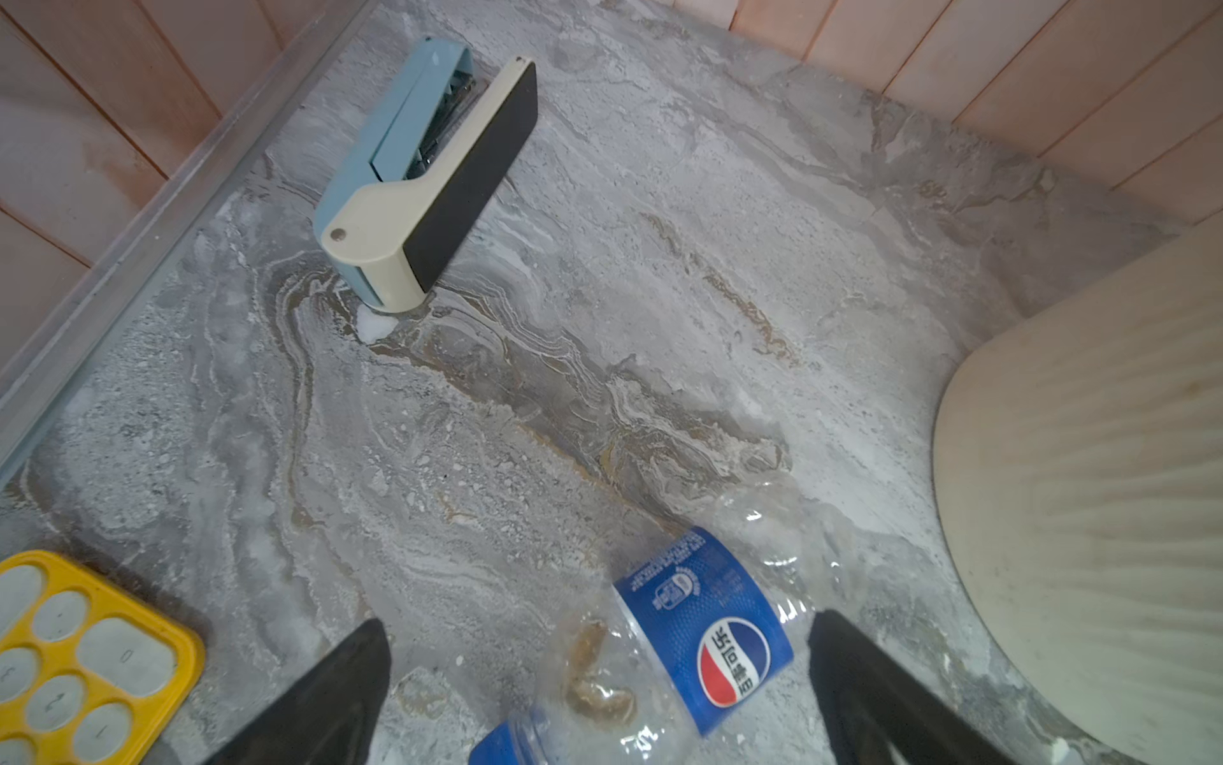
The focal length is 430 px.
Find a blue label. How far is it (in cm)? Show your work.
Position in the image: (702, 612)
Edge pixels: (659, 656), (762, 592)
Apparent size = sqrt((762 - 659)**2 + (656 - 592)**2) = 121 px
True size ~ 4.2 cm
Depth = focal length * true size / apparent size = 430 * 4.2 / 121 = 14.9 cm
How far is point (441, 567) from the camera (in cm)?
19.1
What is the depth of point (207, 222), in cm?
22.4
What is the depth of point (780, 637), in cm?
15.3
